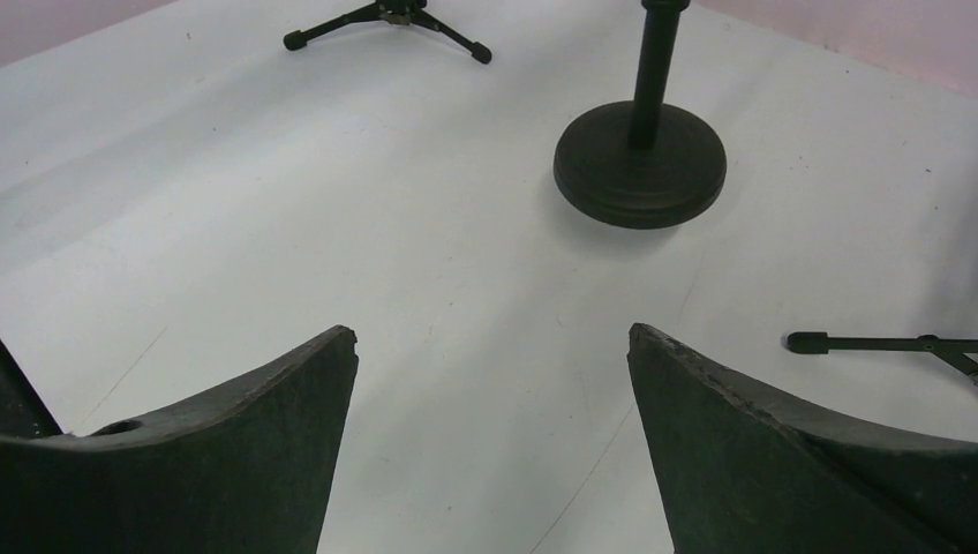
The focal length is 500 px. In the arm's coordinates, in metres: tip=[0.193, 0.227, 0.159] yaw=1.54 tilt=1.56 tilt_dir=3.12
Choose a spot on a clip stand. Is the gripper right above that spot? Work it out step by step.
Clip stand: at (640, 162)
Spot straight below the gripper: (502, 483)
Error right in the image ≈ 0.090 m
Error up in the image ≈ 0.173 m
Image right, in the arm's axes = (cos(yaw), sin(yaw)) = (cos(1.54), sin(1.54)) = (0.031, 1.000)
Image up, in the arm's axes = (-sin(yaw), cos(yaw)) = (-1.000, 0.031)
Move = error right * image right + error up * image up = 0.090 * (0.031, 1.000) + 0.173 * (-1.000, 0.031) = (-0.170, 0.095) m
Goal = tip + move = (0.193, 0.227) + (-0.170, 0.095) = (0.023, 0.322) m
Length of the move = sqrt((-0.170)^2 + 0.095^2) = 0.195 m
Lined up (within 0.02 m)? 0.195 >= 0.02, so no
